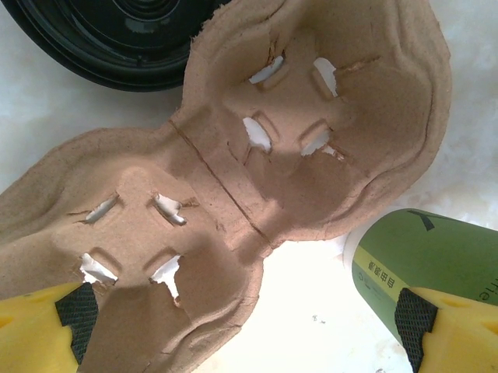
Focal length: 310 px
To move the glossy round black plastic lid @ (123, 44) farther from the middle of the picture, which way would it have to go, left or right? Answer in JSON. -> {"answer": "left"}
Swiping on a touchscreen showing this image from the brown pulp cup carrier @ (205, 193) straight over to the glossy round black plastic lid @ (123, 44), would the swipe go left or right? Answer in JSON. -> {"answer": "left"}
